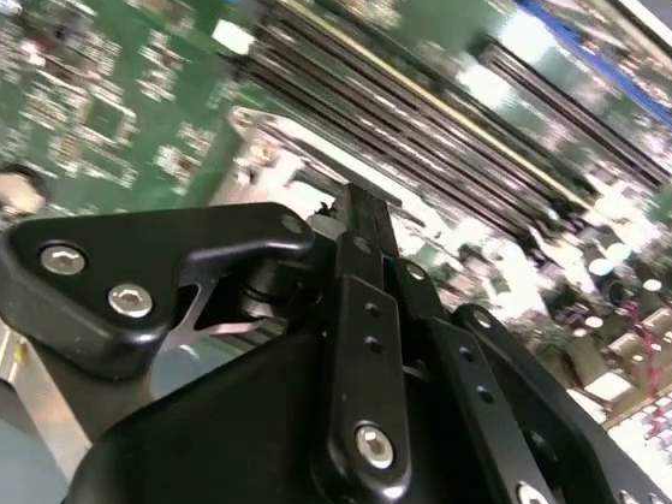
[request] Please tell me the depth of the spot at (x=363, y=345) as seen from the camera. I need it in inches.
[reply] 3.2
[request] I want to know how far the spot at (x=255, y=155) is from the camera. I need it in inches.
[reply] 7.1
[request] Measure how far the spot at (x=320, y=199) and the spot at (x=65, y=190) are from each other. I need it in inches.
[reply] 4.3
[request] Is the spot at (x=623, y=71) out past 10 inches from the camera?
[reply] nope
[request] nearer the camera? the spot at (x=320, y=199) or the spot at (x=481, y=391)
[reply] spot at (x=481, y=391)
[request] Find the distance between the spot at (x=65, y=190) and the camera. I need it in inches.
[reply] 7.8
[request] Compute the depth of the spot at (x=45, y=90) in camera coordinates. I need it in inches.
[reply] 6.9
